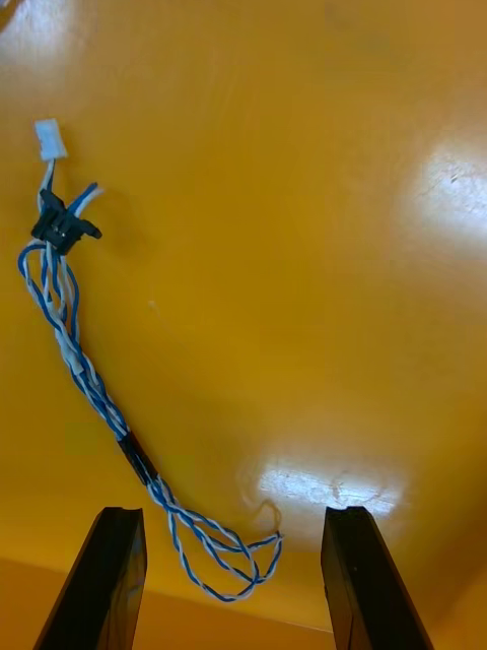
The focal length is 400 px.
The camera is 11.1 centimetres above the tabletop.
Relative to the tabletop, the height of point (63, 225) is 1.9 centimetres.
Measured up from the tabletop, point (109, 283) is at 0.0 centimetres.
